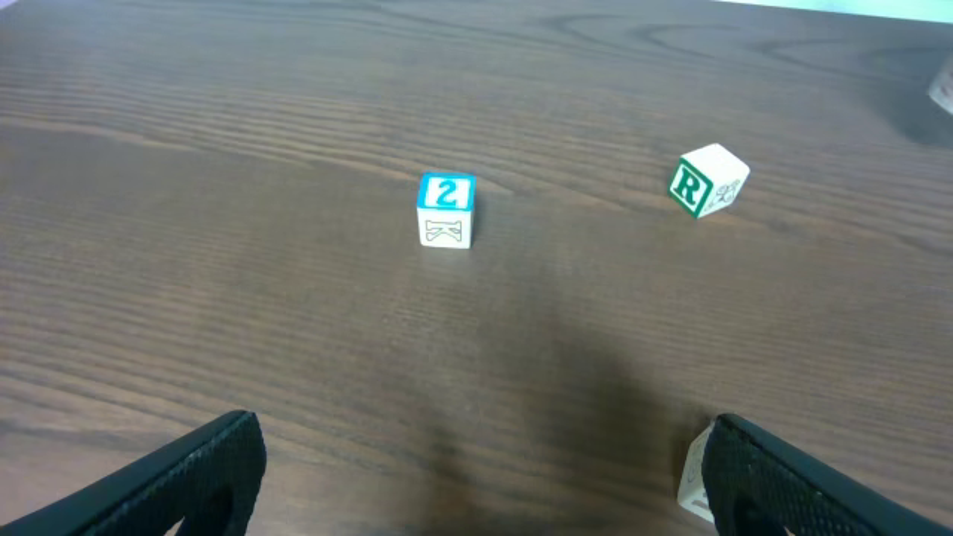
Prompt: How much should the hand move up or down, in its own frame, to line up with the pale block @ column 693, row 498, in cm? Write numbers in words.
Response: down nine centimetres

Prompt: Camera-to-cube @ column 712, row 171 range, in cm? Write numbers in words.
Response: twenty-eight centimetres

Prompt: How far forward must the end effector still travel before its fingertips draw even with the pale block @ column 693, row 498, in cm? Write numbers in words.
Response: six centimetres

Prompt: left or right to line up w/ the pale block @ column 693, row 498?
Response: right

